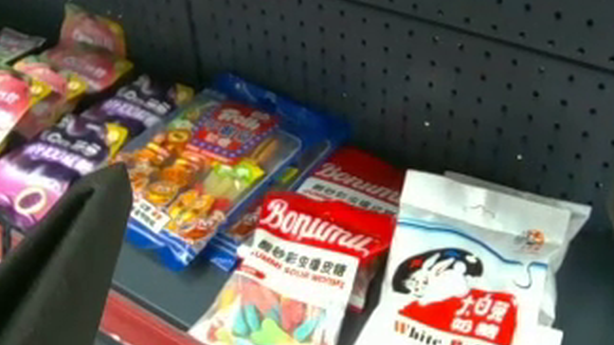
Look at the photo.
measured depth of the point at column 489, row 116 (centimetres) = 59.6
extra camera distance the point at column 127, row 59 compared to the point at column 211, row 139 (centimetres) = 18.8
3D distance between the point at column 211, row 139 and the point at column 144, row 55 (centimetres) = 23.4
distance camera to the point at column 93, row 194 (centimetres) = 11.4
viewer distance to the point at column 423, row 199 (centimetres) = 55.2
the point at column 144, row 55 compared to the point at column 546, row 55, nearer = point at column 546, row 55
